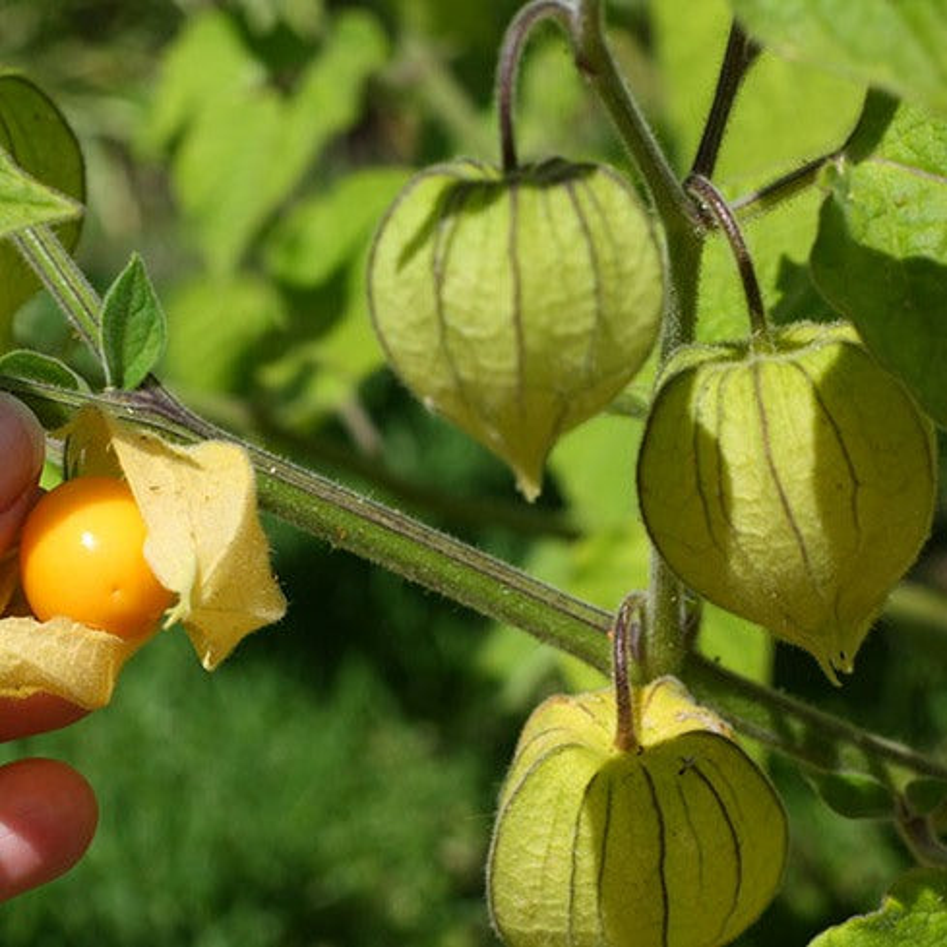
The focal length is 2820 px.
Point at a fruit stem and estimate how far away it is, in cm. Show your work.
Pixel: (738, 256)
Endpoints: (702, 175), (771, 347)
Apparent size = sqrt((771 - 702)^2 + (347 - 175)^2) = 185 px
Actual size: about 2.1 cm
Distance from the camera = focal length * actual size / apparent size = 2820 * 2.1 / 185 = 32.0 cm
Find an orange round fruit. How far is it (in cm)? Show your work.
Pixel: (90, 558)
Endpoints: (53, 490), (132, 638)
Apparent size = sqrt((132 - 53)^2 + (638 - 490)^2) = 168 px
Actual size: about 2.0 cm
Distance from the camera = focal length * actual size / apparent size = 2820 * 2.0 / 168 = 33.6 cm
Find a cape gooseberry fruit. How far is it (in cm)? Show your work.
Pixel: (789, 483)
Endpoints: (734, 343), (851, 669)
Apparent size = sqrt((851 - 734)^2 + (669 - 343)^2) = 346 px
Actual size: about 3.9 cm
Distance from the camera = focal length * actual size / apparent size = 2820 * 3.9 / 346 = 31.8 cm
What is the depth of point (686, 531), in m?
0.32
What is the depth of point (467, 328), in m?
0.30
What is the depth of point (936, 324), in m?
0.30
